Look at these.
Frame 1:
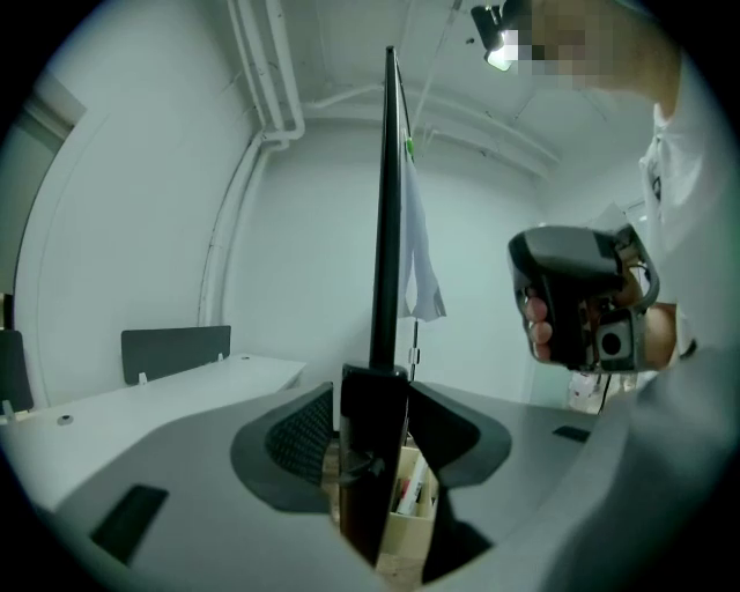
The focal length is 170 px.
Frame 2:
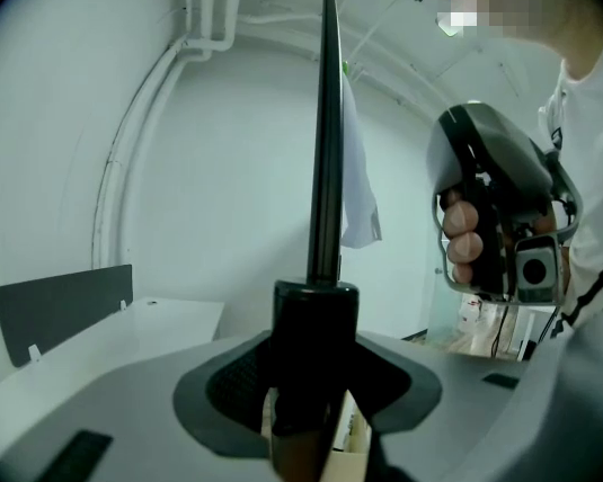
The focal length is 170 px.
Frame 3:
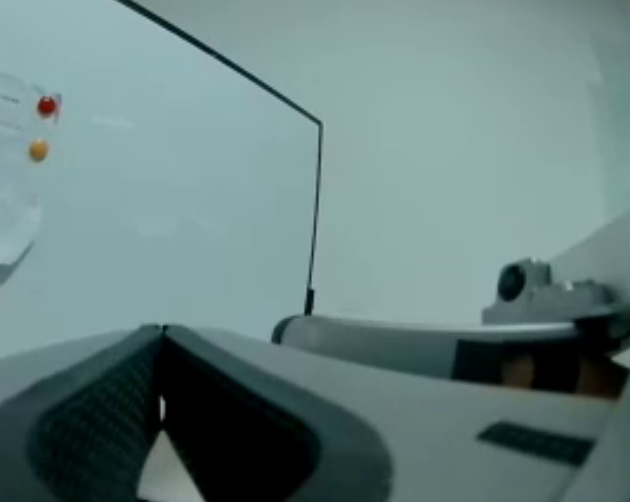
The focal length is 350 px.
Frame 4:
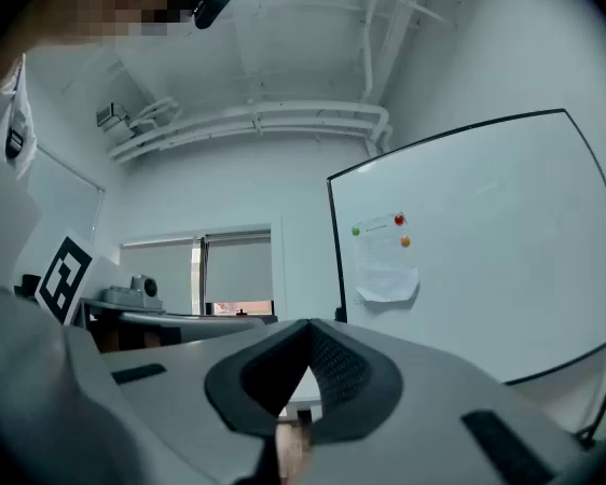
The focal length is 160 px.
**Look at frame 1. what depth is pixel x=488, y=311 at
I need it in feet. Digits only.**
5

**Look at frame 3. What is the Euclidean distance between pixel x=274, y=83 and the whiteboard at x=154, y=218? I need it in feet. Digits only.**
3

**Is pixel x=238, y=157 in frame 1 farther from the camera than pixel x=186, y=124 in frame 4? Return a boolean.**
False

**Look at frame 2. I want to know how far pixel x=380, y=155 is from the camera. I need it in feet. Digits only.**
6

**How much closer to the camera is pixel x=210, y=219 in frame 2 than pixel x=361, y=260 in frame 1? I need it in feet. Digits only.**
1

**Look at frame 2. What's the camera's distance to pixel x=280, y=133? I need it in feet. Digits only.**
4

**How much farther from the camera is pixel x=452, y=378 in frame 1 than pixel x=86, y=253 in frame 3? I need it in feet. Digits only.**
3

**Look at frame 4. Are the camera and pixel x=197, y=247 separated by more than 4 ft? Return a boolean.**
True

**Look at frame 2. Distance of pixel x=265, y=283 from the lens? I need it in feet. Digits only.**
4

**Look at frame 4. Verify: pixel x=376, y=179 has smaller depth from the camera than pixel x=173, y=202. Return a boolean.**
True

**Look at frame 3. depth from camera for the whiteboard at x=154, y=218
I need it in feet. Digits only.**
2

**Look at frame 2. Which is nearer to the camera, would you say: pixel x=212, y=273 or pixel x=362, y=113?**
pixel x=212, y=273

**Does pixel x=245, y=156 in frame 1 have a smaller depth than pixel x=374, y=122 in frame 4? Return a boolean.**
True

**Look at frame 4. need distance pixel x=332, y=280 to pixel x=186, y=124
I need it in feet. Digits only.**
7

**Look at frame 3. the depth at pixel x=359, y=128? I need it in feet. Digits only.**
5

